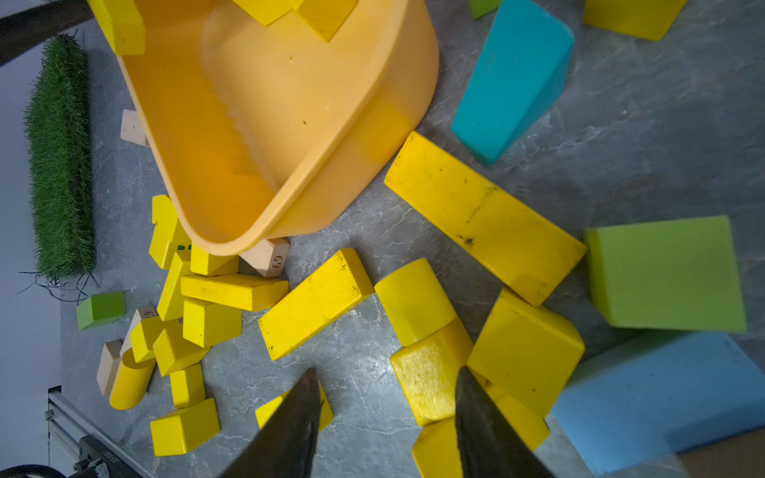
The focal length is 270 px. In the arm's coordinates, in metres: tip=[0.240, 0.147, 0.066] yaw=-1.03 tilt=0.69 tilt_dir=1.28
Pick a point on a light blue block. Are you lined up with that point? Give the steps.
Light blue block: pixel (662, 394)
Spot straight below the gripper: (415, 357)
Offset right in the picture ≈ 0.083 m
Offset up in the picture ≈ 0.000 m
Picture right, in the arm's axes = (cos(yaw), sin(yaw)) = (cos(-1.03), sin(-1.03)) = (0.515, -0.857)
Picture up, in the arm's axes = (-sin(yaw), cos(yaw)) = (0.857, 0.515)
Move = offset right × picture right + offset up × picture up = 0.083 × (0.515, -0.857) + 0.000 × (0.857, 0.515) = (0.043, -0.071) m
Goal = tip + move = (0.240, 0.147) + (0.043, -0.071) = (0.283, 0.076) m
Distance to move = √(0.043² + (-0.071)²) = 0.083 m
Lined up (within 0.02 m)? 0.083 ≥ 0.02, so no
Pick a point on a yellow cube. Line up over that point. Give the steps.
Yellow cube: pixel (430, 381)
Spot straight below the gripper: (415, 357)
Offset right in the picture ≈ 0.007 m
Offset up in the picture ≈ -0.008 m
Picture right, in the arm's axes = (cos(yaw), sin(yaw)) = (cos(-1.03), sin(-1.03)) = (0.515, -0.857)
Picture up, in the arm's axes = (-sin(yaw), cos(yaw)) = (0.857, 0.515)
Move = offset right × picture right + offset up × picture up = 0.007 × (0.515, -0.857) + (-0.008) × (0.857, 0.515) = (-0.003, -0.010) m
Goal = tip + move = (0.240, 0.147) + (-0.003, -0.010) = (0.237, 0.137) m
Distance to move = √((-0.003)² + (-0.010)²) = 0.010 m
Lined up to begin with (within 0.02 m)? 0.010 < 0.02, so yes
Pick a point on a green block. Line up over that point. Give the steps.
Green block: pixel (665, 273)
Spot straight below the gripper: (415, 357)
Offset right in the picture ≈ 0.080 m
Offset up in the picture ≈ 0.040 m
Picture right, in the arm's axes = (cos(yaw), sin(yaw)) = (cos(-1.03), sin(-1.03)) = (0.515, -0.857)
Picture up, in the arm's axes = (-sin(yaw), cos(yaw)) = (0.857, 0.515)
Move = offset right × picture right + offset up × picture up = 0.080 × (0.515, -0.857) + 0.040 × (0.857, 0.515) = (0.075, -0.048) m
Goal = tip + move = (0.240, 0.147) + (0.075, -0.048) = (0.315, 0.099) m
Distance to move = √(0.075² + (-0.048)²) = 0.089 m
Lined up to begin with (within 0.02 m)? 0.089 ≥ 0.02, so no
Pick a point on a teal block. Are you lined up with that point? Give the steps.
Teal block: pixel (513, 74)
Spot straight below the gripper: (415, 357)
Offset right in the picture ≈ 0.040 m
Offset up in the picture ≈ 0.107 m
Picture right, in the arm's axes = (cos(yaw), sin(yaw)) = (cos(-1.03), sin(-1.03)) = (0.515, -0.857)
Picture up, in the arm's axes = (-sin(yaw), cos(yaw)) = (0.857, 0.515)
Move = offset right × picture right + offset up × picture up = 0.040 × (0.515, -0.857) + 0.107 × (0.857, 0.515) = (0.112, 0.021) m
Goal = tip + move = (0.240, 0.147) + (0.112, 0.021) = (0.352, 0.168) m
Distance to move = √(0.112² + 0.021²) = 0.114 m
Lined up (within 0.02 m)? 0.114 ≥ 0.02, so no
